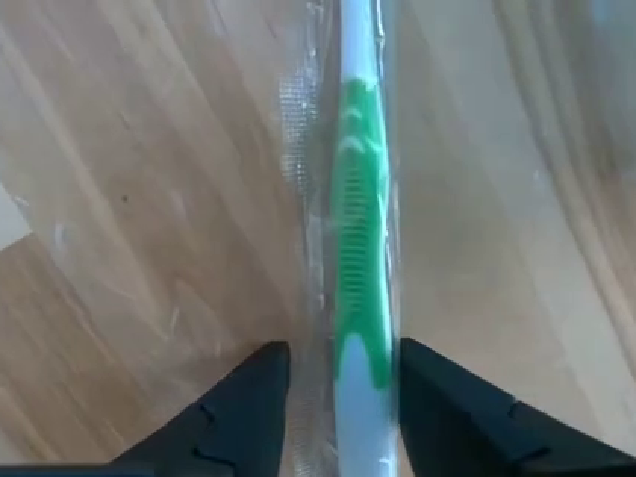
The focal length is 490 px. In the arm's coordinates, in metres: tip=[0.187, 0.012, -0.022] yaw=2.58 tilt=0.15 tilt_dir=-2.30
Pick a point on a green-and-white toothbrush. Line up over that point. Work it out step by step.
Green-and-white toothbrush: at (358, 288)
Going straight down, the gripper lands at: (346, 355)
Gap right in the picture: about 0.000 m
Gap up in the picture: about 0.019 m
Picture right, in the arm's axes = (cos(yaw), sin(yaw)) = (cos(2.58), sin(2.58)) = (-0.846, 0.533)
Picture up, in the arm's axes = (-sin(yaw), cos(yaw)) = (-0.533, -0.846)
Move = gap right * picture right + gap up * picture up = 0.000 * (-0.846, 0.533) + 0.019 * (-0.533, -0.846) = (-0.010, -0.016) m
Goal = tip + move = (0.187, 0.012) + (-0.010, -0.016) = (0.177, -0.004) m
Distance to move = sqrt((-0.010)^2 + (-0.016)^2) = 0.019 m
Lined up before the move (within 0.02 m)? 0.019 < 0.02, so yes
